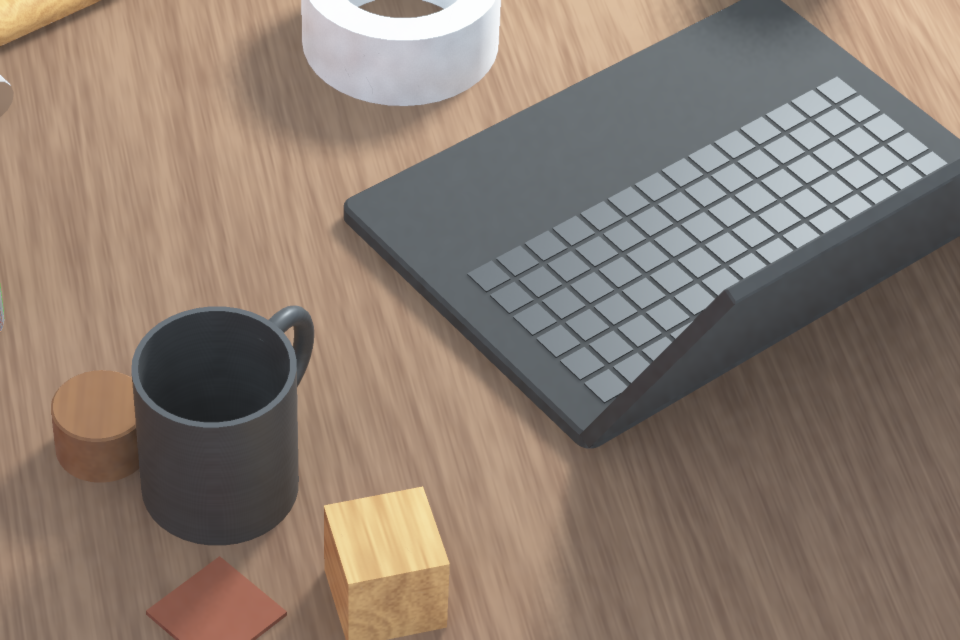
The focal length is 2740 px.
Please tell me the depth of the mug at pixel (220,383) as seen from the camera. Roughly 4 feet.
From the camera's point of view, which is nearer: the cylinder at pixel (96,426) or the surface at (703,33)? Going with the cylinder at pixel (96,426).
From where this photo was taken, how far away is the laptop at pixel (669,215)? Maybe 5 feet.
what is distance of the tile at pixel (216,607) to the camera Maybe 4 feet.
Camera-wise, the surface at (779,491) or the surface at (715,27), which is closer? That would be the surface at (779,491).
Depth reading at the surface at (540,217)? I'd say 5 feet.
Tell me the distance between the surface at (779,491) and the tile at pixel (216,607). The distance is about 1 foot.
